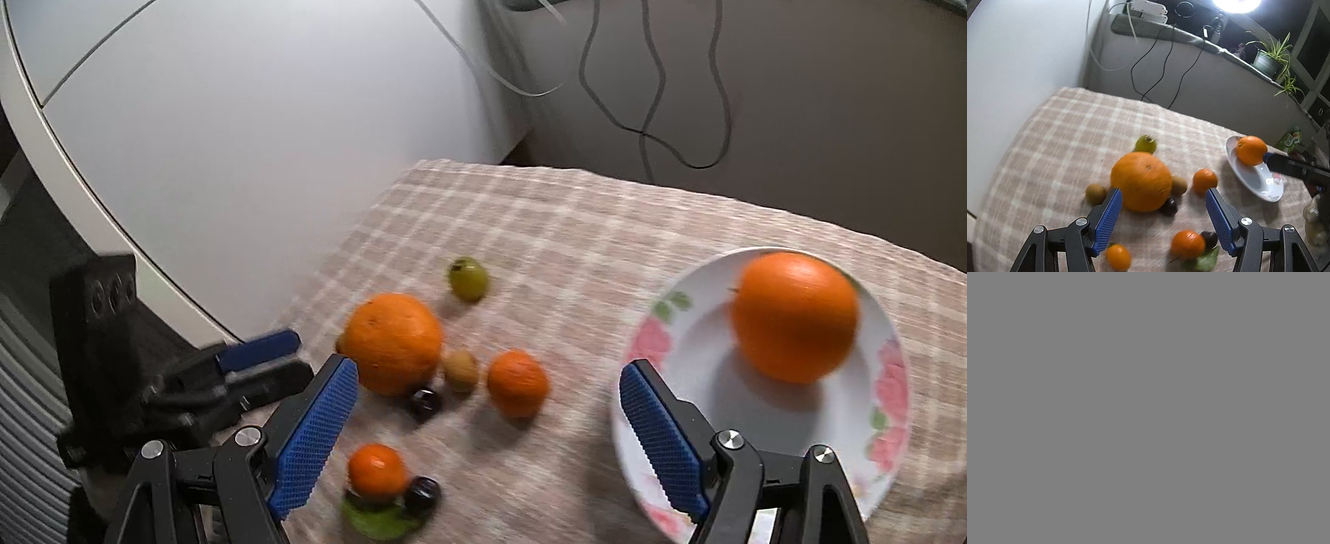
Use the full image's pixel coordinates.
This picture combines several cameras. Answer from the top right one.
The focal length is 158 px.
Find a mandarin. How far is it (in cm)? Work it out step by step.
Pixel: (1205, 181)
Edge pixels: (1192, 190), (1214, 172)
Size in the image = √((1214 - 1192)² + (190 - 172)²) = 28 px
Actual size ≈ 4.2 cm
Depth = focal length · actual size / size in the image = 158 · 4.2 / 28 = 23.7 cm
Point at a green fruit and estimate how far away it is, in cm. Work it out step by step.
Pixel: (1146, 143)
Edge pixels: (1135, 142), (1156, 145)
Size in the image = √((1156 - 1135)² + (145 - 142)²) = 21 px
Actual size ≈ 3.4 cm
Depth = focal length · actual size / size in the image = 158 · 3.4 / 21 = 25.6 cm
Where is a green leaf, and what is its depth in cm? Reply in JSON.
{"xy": [1204, 260], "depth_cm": 14.6}
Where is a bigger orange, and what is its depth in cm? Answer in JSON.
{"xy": [1142, 181], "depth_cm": 15.9}
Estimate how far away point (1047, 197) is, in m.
0.146
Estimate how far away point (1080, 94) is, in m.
0.302
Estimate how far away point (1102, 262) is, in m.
0.124
